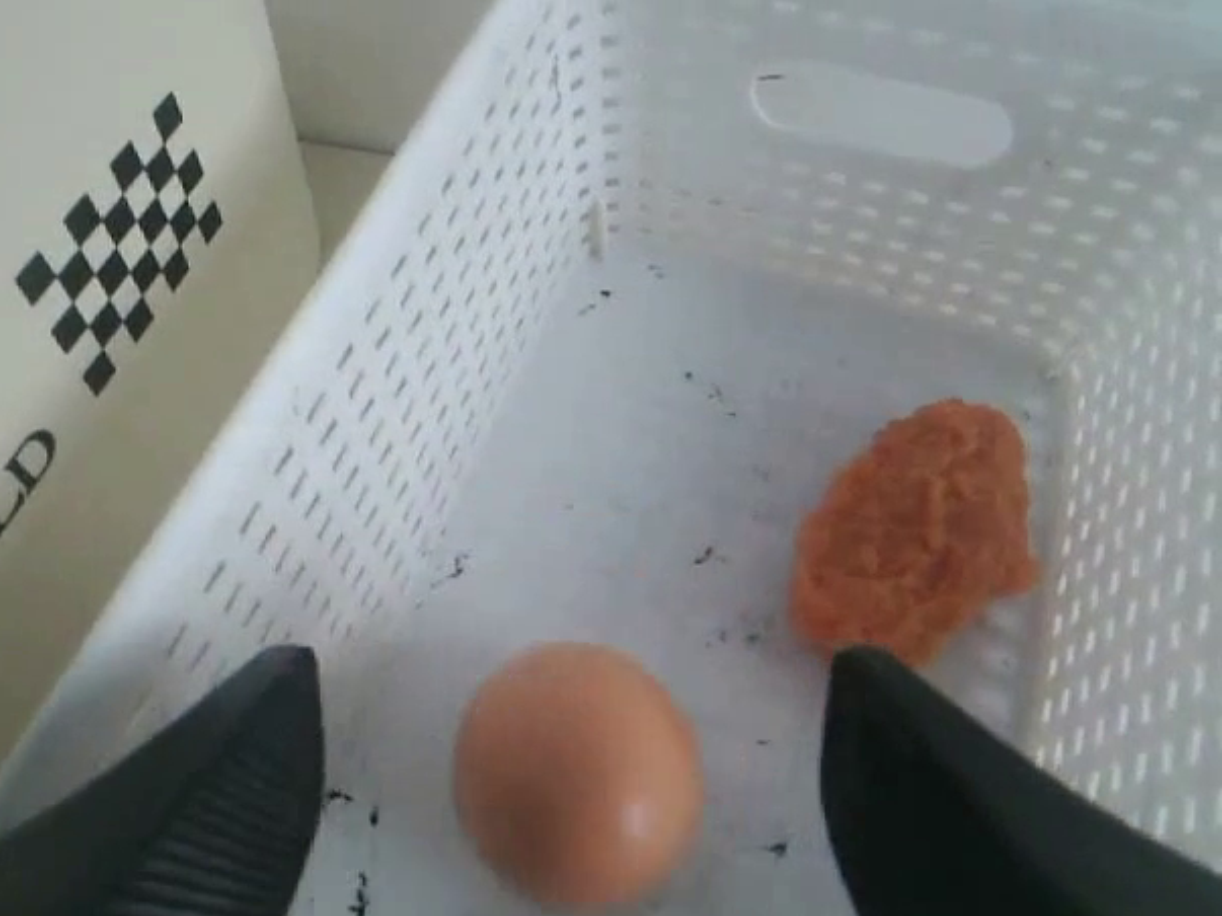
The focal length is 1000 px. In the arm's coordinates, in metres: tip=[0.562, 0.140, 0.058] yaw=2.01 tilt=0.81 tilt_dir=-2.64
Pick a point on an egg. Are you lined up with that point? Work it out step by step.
Egg: pixel (578, 775)
Spot straight below the gripper: (588, 765)
Gap right in the picture ≈ -0.002 m
Gap up in the picture ≈ -0.001 m
Picture right, in the arm's axes = (cos(yaw), sin(yaw)) = (cos(2.01), sin(2.01)) = (-0.425, 0.905)
Picture up, in the arm's axes = (-sin(yaw), cos(yaw)) = (-0.905, -0.425)
Move = gap right × picture right + gap up × picture up = -0.002 × (-0.425, 0.905) + (-0.001) × (-0.905, -0.425) = (0.002, -0.001) m
Target = tip + move = (0.562, 0.140) + (0.002, -0.001) = (0.564, 0.139) m
Distance to move = √(0.002² + (-0.001)²) = 0.002 m
Lined up (within 0.02 m)? 0.002 < 0.02, so yes
